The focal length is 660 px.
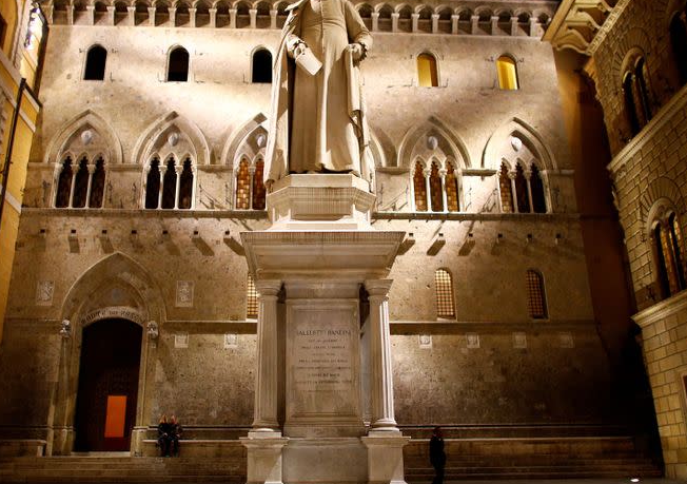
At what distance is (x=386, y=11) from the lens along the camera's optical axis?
932 inches

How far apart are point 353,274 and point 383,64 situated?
17813mm

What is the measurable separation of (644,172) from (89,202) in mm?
16639

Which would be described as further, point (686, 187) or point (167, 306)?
point (167, 306)

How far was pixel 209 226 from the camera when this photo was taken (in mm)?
20641

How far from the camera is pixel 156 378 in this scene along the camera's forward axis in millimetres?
19082

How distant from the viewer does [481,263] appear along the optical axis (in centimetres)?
2105

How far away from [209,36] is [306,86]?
54.8 feet

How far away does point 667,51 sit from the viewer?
17.0 m

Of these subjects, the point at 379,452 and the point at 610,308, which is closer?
the point at 379,452

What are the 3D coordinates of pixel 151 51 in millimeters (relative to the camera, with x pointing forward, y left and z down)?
(22609, 6687, -6633)

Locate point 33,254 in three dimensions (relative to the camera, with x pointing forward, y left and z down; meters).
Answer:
(19.84, 9.45, 0.38)

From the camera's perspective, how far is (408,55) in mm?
23409

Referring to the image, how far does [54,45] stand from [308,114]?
18343 millimetres

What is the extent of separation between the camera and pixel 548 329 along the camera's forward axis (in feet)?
67.7

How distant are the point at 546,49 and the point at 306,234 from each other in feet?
66.8

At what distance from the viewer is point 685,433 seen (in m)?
16.1

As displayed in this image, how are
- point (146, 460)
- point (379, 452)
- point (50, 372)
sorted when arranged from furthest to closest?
point (50, 372)
point (146, 460)
point (379, 452)

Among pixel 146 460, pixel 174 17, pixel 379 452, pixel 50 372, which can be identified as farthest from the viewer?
pixel 174 17

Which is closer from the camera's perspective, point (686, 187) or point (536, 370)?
point (686, 187)

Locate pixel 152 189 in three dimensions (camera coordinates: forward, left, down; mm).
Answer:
(21507, 6305, -1738)

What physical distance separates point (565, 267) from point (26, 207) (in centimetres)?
1717

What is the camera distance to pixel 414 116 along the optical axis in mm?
22543
